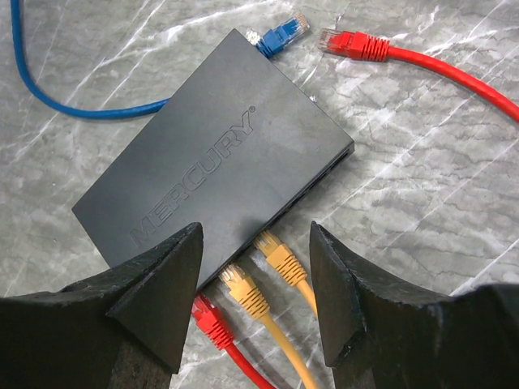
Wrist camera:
camera to the red plug seen at (361, 46) distance pls
(in centimetres)
Answer: 19.3
Give the true size of the red plug seen at (361, 46) along its longest axis. (in centimetres)
Answer: 4.4
